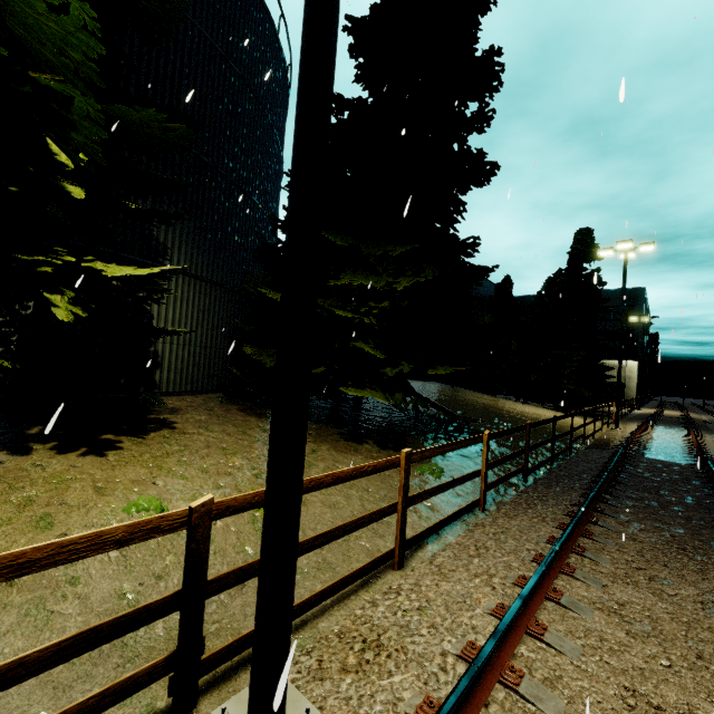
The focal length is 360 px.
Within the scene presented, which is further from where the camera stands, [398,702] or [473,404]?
[473,404]

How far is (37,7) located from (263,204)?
31.0ft

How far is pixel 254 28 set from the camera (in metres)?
11.0

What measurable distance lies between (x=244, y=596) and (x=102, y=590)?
4.16 ft

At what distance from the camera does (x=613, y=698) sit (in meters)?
2.58

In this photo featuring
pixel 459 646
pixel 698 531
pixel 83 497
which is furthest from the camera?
pixel 698 531

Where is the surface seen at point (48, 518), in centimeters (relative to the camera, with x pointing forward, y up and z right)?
(347, -157, -300)

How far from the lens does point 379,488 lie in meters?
6.18

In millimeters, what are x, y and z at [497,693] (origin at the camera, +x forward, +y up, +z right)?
(2543, -2396, 997)

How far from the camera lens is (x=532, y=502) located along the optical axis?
673cm

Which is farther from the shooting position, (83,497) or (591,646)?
(83,497)

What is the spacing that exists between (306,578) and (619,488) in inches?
292

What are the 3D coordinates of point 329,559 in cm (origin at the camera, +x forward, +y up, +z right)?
(439, -249, -34)

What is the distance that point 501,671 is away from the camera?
266 cm

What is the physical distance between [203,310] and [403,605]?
852cm

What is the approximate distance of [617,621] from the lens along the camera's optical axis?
11.3 ft

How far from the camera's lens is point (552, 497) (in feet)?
23.1

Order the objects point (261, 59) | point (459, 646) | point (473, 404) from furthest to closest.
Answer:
point (473, 404) > point (261, 59) > point (459, 646)

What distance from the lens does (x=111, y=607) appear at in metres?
3.05

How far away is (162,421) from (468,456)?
21.5ft

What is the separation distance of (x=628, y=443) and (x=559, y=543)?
12085 mm

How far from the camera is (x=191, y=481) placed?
16.3ft

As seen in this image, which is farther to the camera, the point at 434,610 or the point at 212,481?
the point at 212,481
